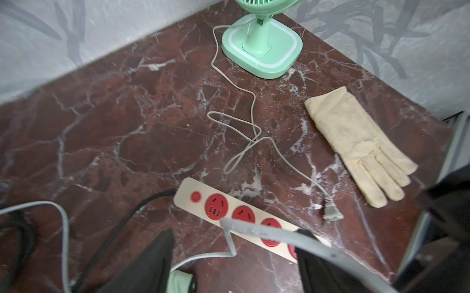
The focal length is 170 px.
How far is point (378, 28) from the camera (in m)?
0.448
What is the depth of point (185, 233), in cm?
26.4
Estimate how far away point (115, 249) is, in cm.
24.7
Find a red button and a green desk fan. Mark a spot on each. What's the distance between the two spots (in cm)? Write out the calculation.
Red button: at (196, 194), depth ~ 26.0 cm
Green desk fan: at (262, 45), depth ~ 40.3 cm
Difference across the image ~ 32.9 cm
Depth difference = 40.3 - 26.0 = 14.3 cm
Distance = sqrt(difference across the image**2 + depth difference**2) = sqrt(32.9**2 + 14.3**2) = 35.9 cm
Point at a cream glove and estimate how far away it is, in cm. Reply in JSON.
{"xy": [377, 165], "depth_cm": 33.1}
